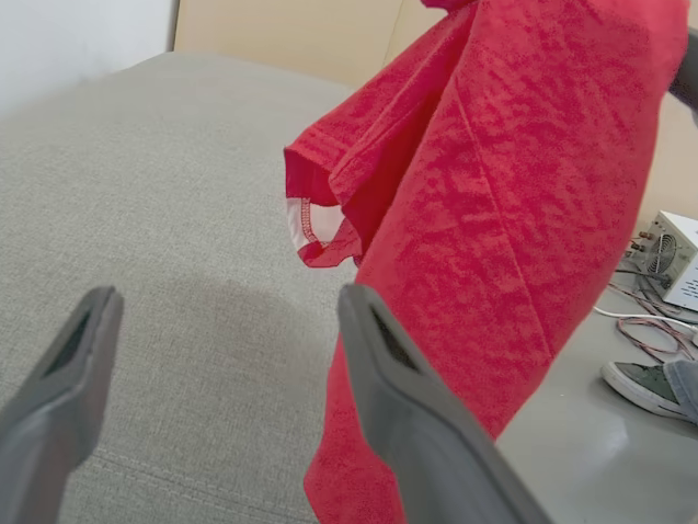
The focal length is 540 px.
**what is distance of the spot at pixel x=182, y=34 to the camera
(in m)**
1.292 metres

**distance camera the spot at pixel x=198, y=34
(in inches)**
51.0 inches

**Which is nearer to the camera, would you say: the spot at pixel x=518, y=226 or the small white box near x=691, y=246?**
The spot at pixel x=518, y=226

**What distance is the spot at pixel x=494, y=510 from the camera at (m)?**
0.068 metres

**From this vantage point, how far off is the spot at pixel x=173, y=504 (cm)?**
27.5 centimetres

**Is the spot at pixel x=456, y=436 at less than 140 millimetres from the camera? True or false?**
True

